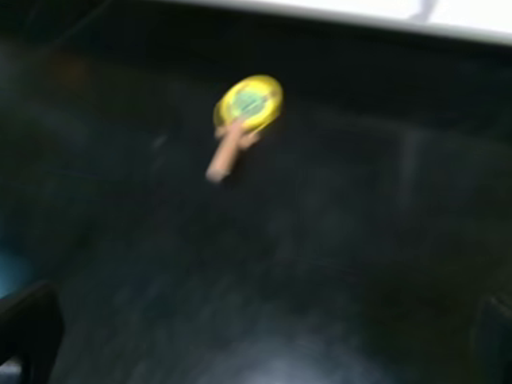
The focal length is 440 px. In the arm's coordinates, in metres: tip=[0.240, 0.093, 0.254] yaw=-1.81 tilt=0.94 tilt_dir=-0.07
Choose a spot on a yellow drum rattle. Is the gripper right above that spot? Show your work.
Yellow drum rattle: at (250, 104)
Spot straight below the gripper: (351, 340)
Gap right in the picture ~ -0.082 m
Gap up in the picture ~ 0.199 m
Picture right, in the arm's axes = (cos(yaw), sin(yaw)) = (cos(-1.81), sin(-1.81)) = (-0.237, -0.972)
Picture up, in the arm's axes = (-sin(yaw), cos(yaw)) = (0.972, -0.237)
Move = gap right * picture right + gap up * picture up = -0.082 * (-0.237, -0.972) + 0.199 * (0.972, -0.237) = (0.213, 0.033) m
New position = tip + move = (0.240, 0.093) + (0.213, 0.033) = (0.453, 0.126) m
Length of the move = sqrt(0.213**2 + 0.033**2) = 0.216 m
Lined up (within 0.02 m)? 0.216 >= 0.02, so no
